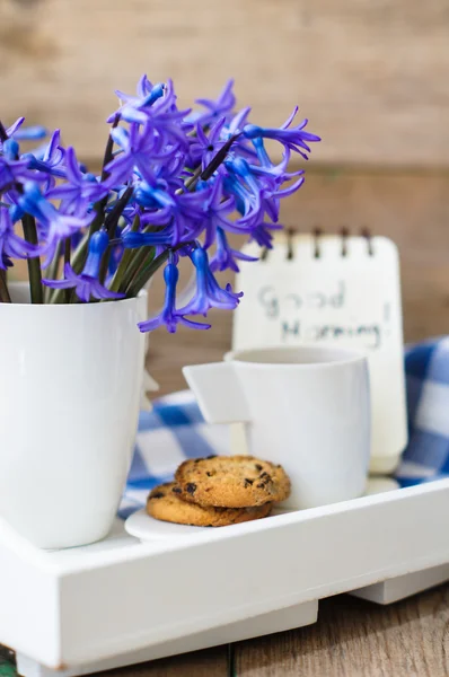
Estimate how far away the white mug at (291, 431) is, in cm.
77.5
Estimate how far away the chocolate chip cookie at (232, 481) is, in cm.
72.9
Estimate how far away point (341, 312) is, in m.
0.938
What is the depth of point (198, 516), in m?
0.725
